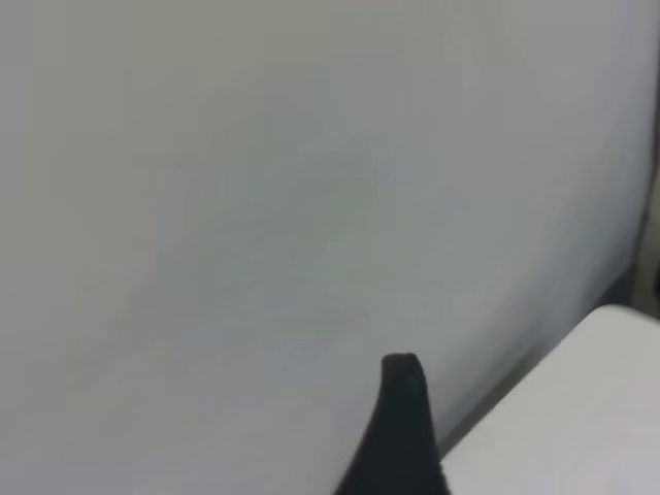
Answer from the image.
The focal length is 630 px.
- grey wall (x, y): 259,206
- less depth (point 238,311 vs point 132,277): Point 132,277
